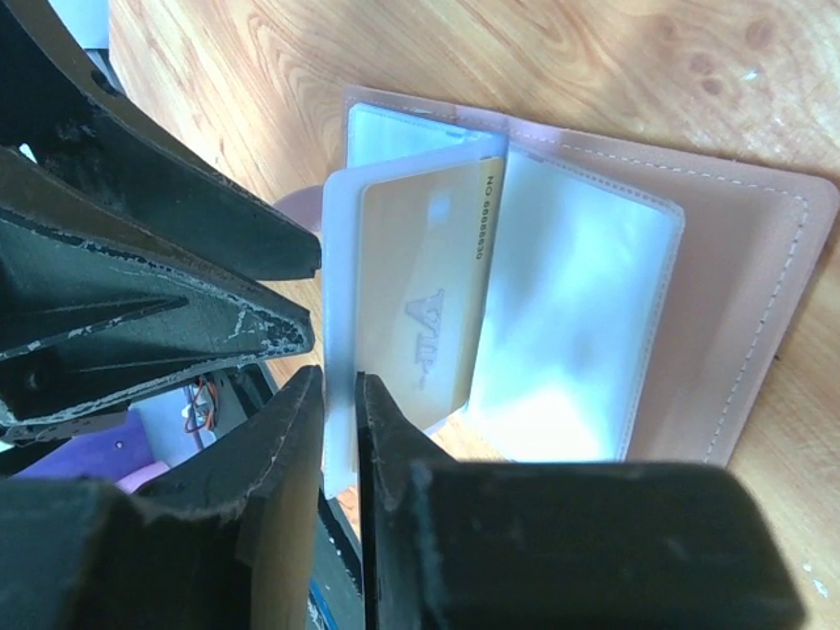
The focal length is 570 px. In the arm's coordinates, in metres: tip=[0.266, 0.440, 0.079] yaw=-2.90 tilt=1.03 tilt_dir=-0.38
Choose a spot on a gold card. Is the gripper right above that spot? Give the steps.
Gold card: at (429, 210)
Spot straight below the gripper: (424, 351)
Error right in the picture ≈ 0.010 m
Error up in the picture ≈ 0.044 m
Picture right, in the arm's axes = (cos(yaw), sin(yaw)) = (cos(-2.90), sin(-2.90)) = (-0.971, -0.239)
Picture up, in the arm's axes = (-sin(yaw), cos(yaw)) = (0.239, -0.971)
Move = error right × picture right + error up × picture up = 0.010 × (-0.971, -0.239) + 0.044 × (0.239, -0.971) = (0.001, -0.045) m
Target = tip + move = (0.266, 0.440) + (0.001, -0.045) = (0.267, 0.395) m
Length of the move = √(0.001² + (-0.045)²) = 0.045 m
Lined up (within 0.02 m)? 0.045 ≥ 0.02, so no
